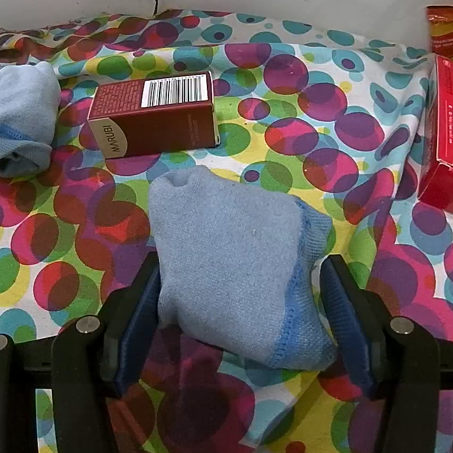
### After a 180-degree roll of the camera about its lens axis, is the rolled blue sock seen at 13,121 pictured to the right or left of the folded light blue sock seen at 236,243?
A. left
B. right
B

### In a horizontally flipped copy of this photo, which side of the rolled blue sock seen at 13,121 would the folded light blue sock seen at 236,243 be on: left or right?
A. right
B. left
B

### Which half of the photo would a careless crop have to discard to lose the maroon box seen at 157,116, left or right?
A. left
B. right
A

